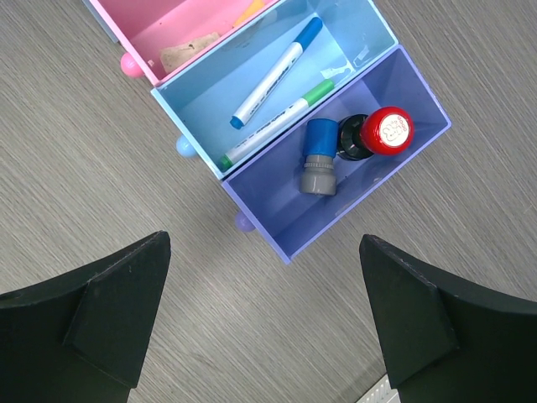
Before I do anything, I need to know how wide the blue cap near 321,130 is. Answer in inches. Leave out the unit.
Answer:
1.0
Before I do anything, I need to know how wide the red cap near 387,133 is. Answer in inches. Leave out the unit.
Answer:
1.5
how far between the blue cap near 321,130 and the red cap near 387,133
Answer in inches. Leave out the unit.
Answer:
2.3
